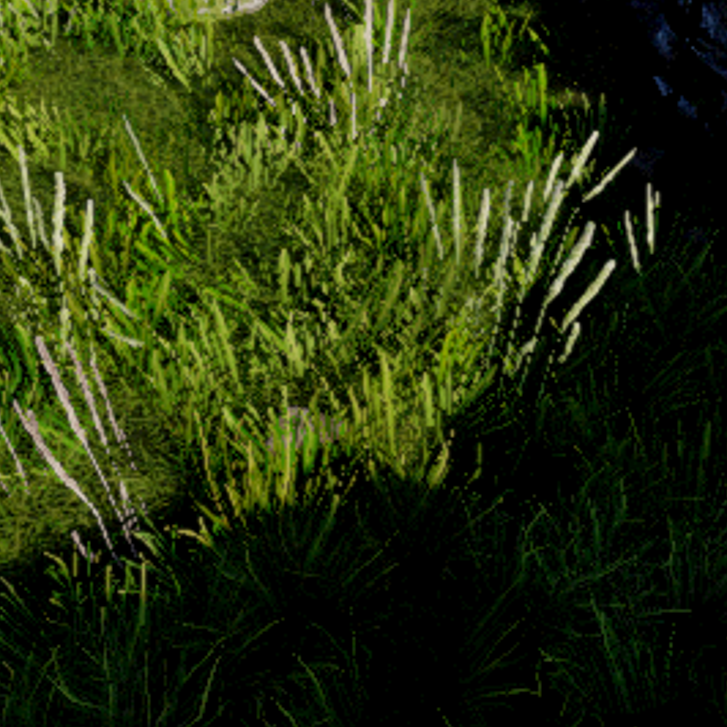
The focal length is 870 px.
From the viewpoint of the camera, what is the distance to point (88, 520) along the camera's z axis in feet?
12.9

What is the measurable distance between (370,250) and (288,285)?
562mm

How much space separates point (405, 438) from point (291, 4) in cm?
445

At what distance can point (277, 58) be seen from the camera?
6.57 metres

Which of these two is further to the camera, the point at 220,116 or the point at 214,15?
the point at 214,15

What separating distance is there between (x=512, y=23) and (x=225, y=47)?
2.26m

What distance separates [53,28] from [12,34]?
1.34 ft

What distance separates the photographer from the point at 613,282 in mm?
4849

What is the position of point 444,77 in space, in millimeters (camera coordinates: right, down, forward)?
(623, -2204, 6406)

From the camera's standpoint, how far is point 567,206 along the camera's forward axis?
18.1ft

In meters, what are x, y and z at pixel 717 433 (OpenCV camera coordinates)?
(1.71, 0.31, 4.18)

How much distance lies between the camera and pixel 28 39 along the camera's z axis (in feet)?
19.8

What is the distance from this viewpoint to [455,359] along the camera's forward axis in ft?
15.1

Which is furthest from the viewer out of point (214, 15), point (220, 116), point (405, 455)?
point (214, 15)

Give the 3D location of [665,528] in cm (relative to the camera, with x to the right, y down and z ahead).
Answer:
(137, 71, 400)

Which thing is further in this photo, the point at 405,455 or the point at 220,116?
the point at 220,116

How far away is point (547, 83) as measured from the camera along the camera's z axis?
6064 millimetres

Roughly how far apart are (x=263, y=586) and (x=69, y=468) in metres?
1.10

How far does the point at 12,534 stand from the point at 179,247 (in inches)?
67.0

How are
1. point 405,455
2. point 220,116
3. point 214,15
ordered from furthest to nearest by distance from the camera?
point 214,15
point 220,116
point 405,455

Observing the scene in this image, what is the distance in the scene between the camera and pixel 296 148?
5.78 metres

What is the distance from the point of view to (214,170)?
5572 mm
